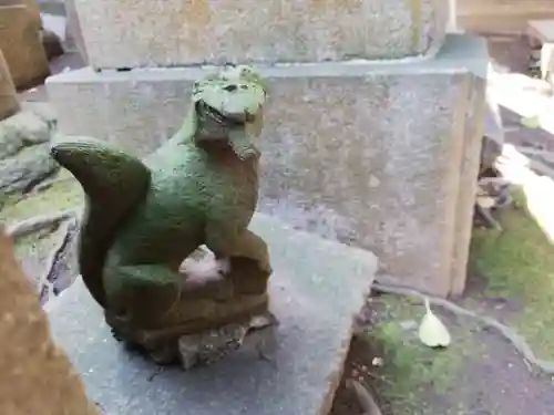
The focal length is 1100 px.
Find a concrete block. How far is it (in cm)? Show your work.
Pixel: (336, 148)
Endpoints: (47, 82), (475, 178)
Apparent size = sqrt((475 - 47)^2 + (178 - 82)^2) = 439 px
True size ≈ 57.0 cm
Distance = focal length * true size / apparent size = 1100 * 57.0 / 439 = 142.8 cm
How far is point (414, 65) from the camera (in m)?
1.37
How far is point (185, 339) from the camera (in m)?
1.13
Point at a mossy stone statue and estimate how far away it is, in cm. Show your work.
Pixel: (177, 224)
Endpoints: (151, 354), (211, 75)
Apparent size = sqrt((211 - 151)^2 + (354 - 75)^2) = 285 px
True size ≈ 28.0 cm
Distance = focal length * true size / apparent size = 1100 * 28.0 / 285 = 108.1 cm
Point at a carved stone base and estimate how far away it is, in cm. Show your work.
Pixel: (192, 312)
Endpoints: (112, 328), (267, 297)
Apparent size = sqrt((267 - 112)^2 + (328 - 297)^2) = 158 px
True size ≈ 16.3 cm
Distance = focal length * true size / apparent size = 1100 * 16.3 / 158 = 113.5 cm
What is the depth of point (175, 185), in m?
1.07
